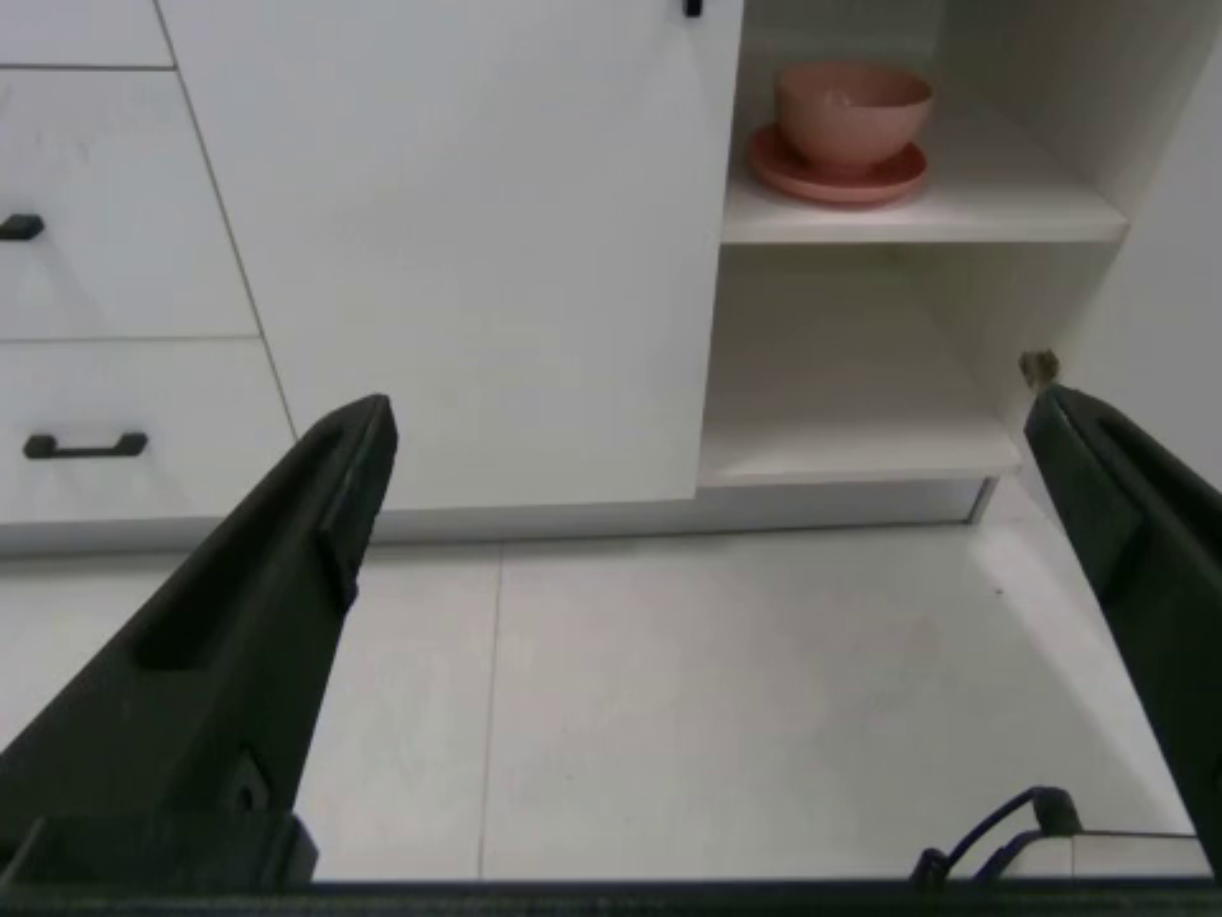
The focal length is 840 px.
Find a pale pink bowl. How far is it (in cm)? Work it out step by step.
Pixel: (828, 123)
Edge pixels: (777, 117), (925, 117)
Span in pixels = 925 − 777 = 148 px
True span ≈ 12.8 cm
Depth = focal length × true span ÷ span in pixels = 840 × 12.8 ÷ 148 = 72.6 cm
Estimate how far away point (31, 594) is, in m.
0.869
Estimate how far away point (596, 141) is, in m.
0.615
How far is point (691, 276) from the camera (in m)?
0.690
